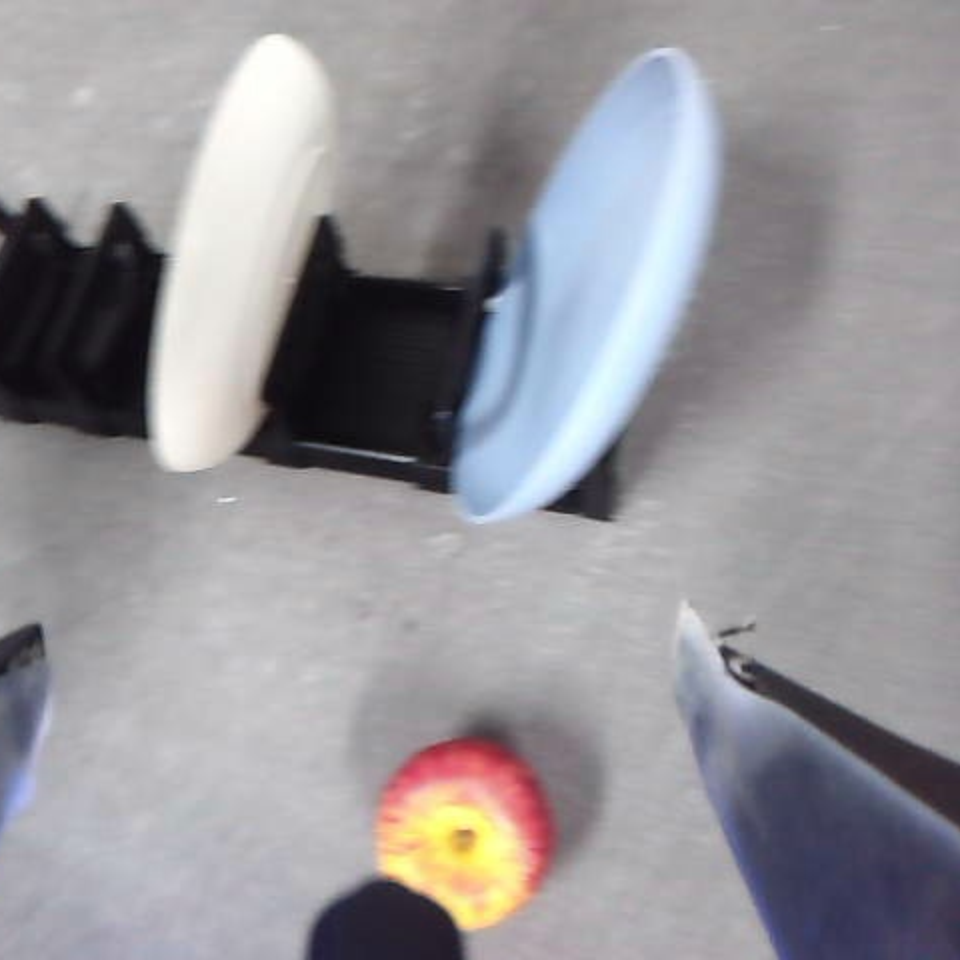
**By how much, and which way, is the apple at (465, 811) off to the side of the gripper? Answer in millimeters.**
Right 36 mm

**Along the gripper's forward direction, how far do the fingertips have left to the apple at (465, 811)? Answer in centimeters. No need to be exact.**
Roughly 16 cm

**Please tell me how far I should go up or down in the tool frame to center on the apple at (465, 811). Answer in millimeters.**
Down 170 mm

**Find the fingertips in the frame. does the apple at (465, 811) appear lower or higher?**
Lower

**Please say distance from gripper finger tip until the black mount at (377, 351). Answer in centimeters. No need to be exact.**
Roughly 37 cm

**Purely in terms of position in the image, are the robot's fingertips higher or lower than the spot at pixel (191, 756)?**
Higher

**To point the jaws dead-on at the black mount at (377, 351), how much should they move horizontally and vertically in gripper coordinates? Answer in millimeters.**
Right 4 mm and down 42 mm

